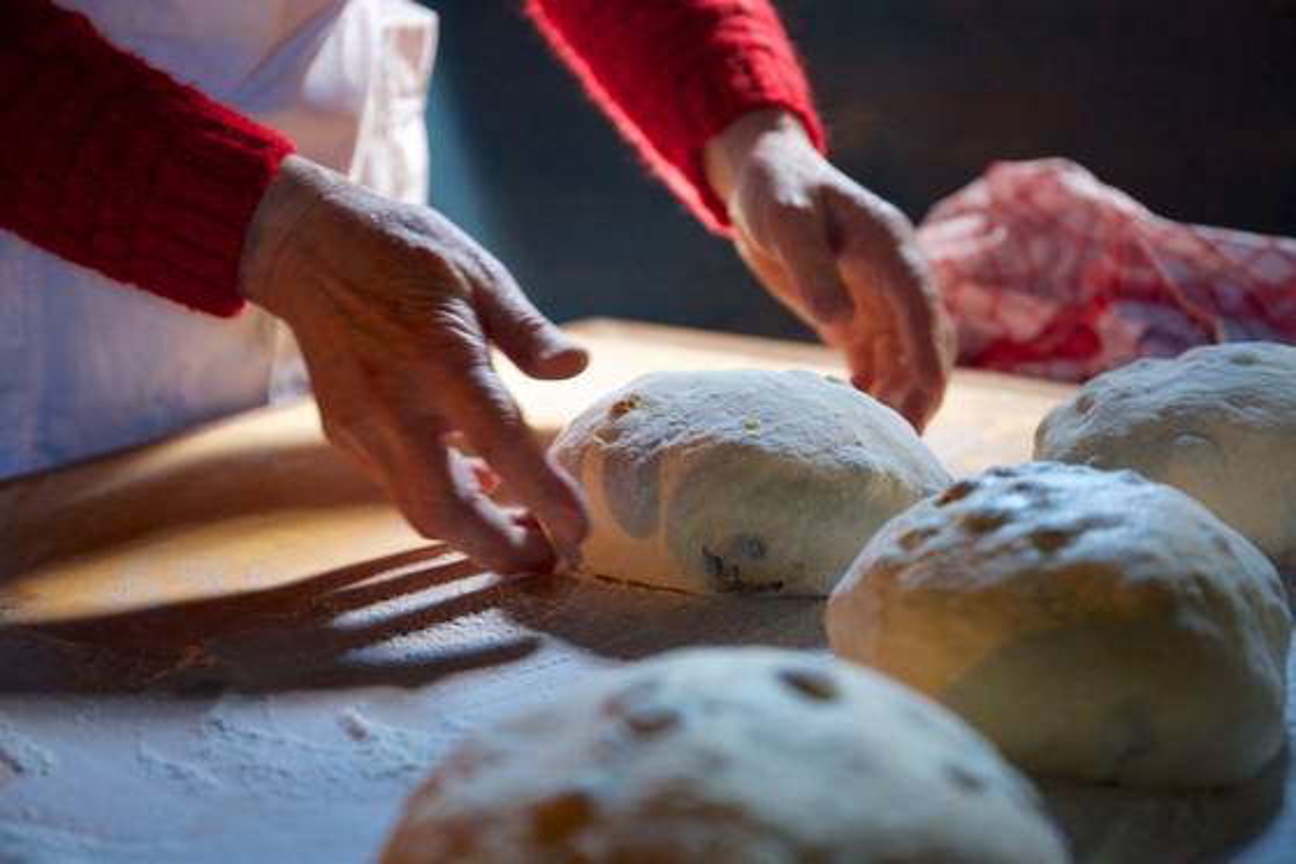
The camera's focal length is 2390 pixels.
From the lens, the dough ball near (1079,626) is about 85.1 centimeters away.
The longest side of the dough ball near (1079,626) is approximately 16.0 centimeters.
